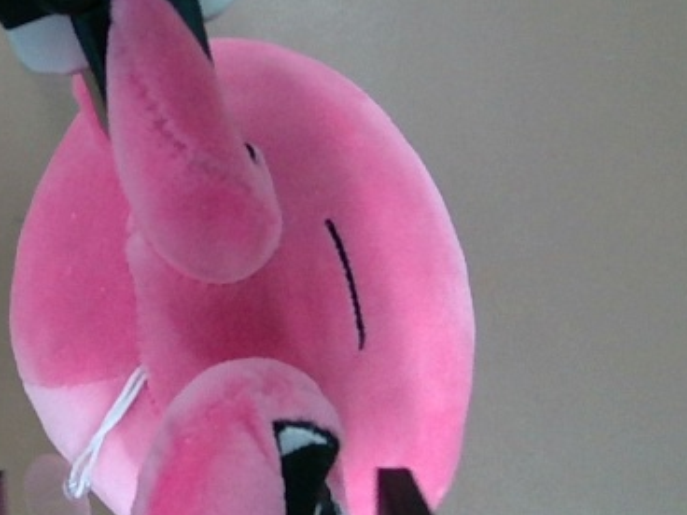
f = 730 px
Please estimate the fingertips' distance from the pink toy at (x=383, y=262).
75 millimeters

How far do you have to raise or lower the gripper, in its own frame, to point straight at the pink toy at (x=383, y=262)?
up: 47 millimeters

